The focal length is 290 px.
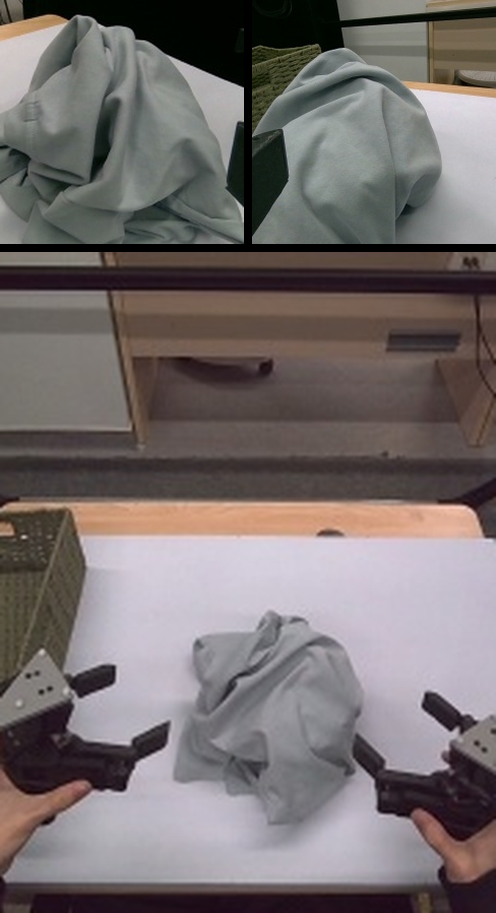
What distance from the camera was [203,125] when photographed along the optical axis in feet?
0.799

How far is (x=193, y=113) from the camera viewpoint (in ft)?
0.839

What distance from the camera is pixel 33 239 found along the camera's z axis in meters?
0.229

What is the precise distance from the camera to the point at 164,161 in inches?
8.36

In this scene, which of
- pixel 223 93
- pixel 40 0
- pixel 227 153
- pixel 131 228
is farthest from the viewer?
pixel 40 0

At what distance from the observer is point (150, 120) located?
0.220 meters

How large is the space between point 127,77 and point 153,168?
6.7 centimetres

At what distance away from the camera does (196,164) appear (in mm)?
226

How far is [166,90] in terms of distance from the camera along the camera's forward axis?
0.260 meters

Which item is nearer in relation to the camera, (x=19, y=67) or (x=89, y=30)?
(x=89, y=30)

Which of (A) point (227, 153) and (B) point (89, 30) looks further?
(A) point (227, 153)

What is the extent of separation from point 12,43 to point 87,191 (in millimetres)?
400

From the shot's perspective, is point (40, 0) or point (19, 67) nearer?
point (19, 67)

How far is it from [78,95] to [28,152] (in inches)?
2.23

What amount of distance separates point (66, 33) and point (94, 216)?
0.145m

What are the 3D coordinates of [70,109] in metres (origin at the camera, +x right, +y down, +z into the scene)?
(-0.036, -0.009, 0.198)

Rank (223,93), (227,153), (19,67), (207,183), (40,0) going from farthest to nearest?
1. (40,0)
2. (223,93)
3. (19,67)
4. (227,153)
5. (207,183)

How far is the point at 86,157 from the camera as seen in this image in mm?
199

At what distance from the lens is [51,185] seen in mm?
236

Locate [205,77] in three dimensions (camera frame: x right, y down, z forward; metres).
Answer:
(0.145, -0.080, 0.552)

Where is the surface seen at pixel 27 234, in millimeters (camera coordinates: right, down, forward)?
(-78, 93, 232)

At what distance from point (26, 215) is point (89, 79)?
13.5cm

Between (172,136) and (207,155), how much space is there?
0.095 feet
